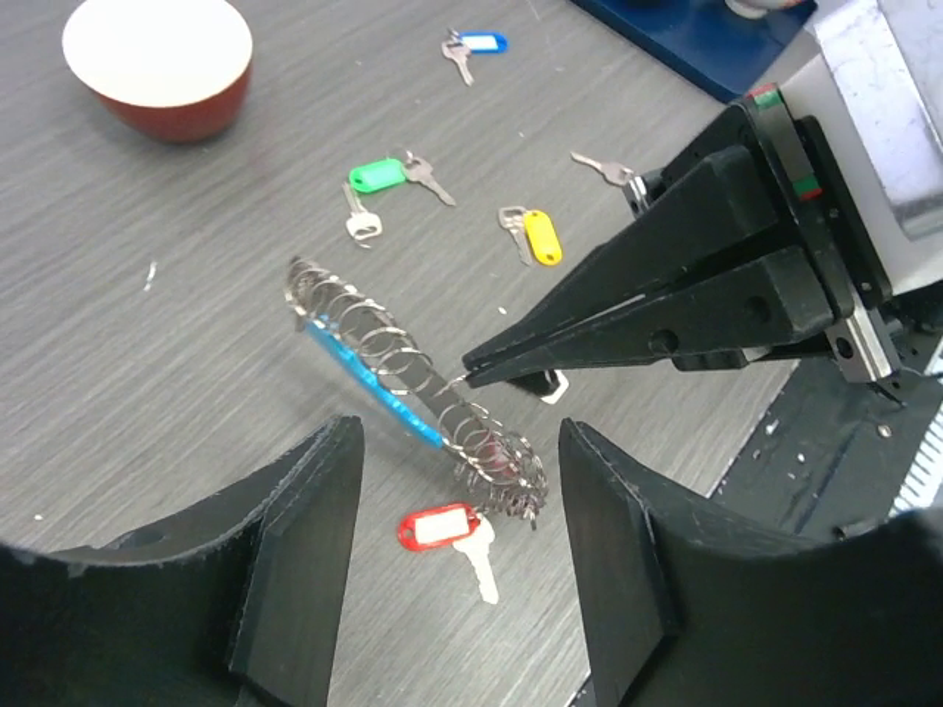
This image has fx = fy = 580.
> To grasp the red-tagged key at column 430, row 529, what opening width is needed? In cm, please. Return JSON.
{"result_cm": 2.2}
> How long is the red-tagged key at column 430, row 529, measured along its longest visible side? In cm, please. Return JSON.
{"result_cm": 4.9}
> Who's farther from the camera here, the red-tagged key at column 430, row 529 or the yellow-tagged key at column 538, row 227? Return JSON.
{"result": "yellow-tagged key"}
